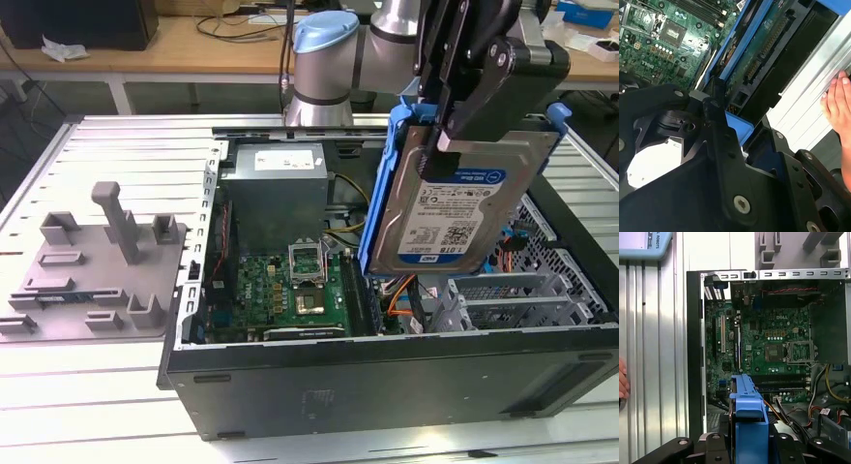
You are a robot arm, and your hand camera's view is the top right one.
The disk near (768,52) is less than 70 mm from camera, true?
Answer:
No.
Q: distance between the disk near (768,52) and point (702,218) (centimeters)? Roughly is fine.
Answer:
9 cm.
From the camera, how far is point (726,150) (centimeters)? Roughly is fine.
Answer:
8 cm.
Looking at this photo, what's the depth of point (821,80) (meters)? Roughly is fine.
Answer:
0.50 m.
